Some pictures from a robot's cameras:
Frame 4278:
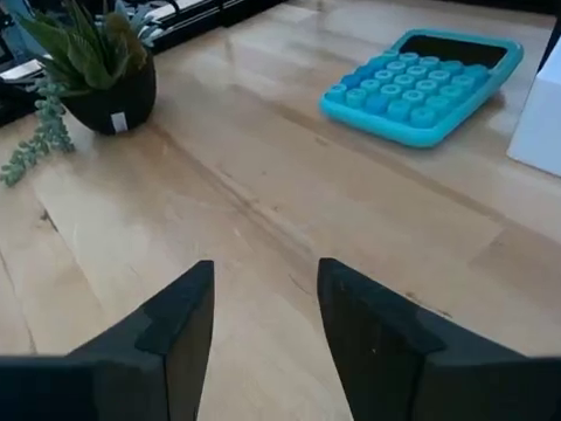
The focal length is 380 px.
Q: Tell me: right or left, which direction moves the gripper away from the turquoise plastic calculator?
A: left
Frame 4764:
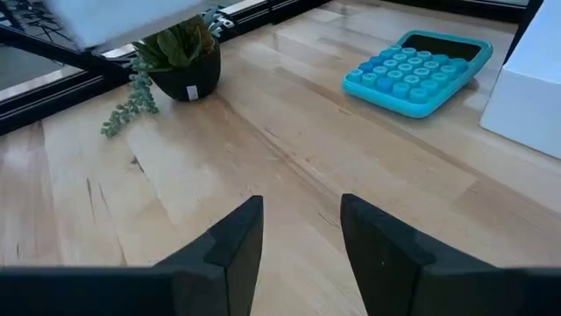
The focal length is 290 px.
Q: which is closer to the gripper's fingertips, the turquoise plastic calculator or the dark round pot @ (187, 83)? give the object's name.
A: the turquoise plastic calculator
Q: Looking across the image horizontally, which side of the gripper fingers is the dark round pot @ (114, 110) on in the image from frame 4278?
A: left
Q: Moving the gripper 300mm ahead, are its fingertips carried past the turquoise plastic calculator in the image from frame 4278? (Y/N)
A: Y
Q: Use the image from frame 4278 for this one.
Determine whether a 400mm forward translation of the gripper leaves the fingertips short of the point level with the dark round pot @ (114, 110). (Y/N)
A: N
